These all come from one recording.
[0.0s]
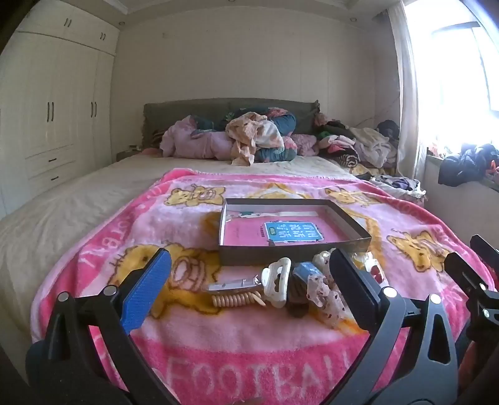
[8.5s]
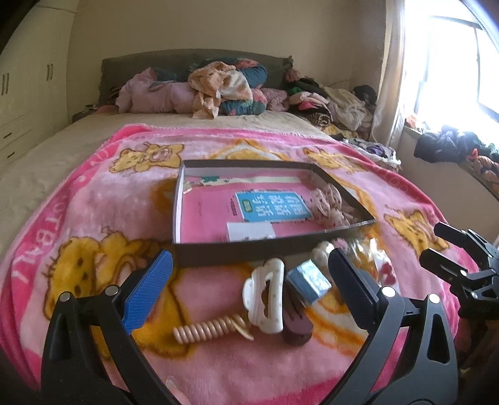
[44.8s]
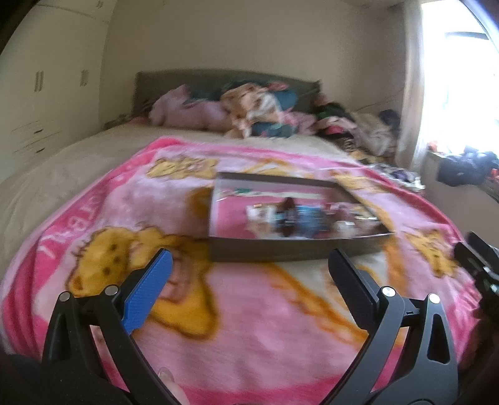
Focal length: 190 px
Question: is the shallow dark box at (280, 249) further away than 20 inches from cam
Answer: no

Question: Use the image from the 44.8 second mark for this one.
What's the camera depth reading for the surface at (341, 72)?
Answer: 73.9 inches from the camera.

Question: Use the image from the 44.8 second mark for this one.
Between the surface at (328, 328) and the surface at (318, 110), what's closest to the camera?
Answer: The surface at (328, 328), it seems.

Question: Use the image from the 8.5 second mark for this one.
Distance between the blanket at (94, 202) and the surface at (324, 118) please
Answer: About 68.5 inches apart.

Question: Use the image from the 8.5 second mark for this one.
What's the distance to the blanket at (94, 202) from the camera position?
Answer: Close to 10.4 inches.

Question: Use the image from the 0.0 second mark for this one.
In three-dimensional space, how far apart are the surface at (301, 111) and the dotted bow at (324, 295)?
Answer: I get 88.4 inches.

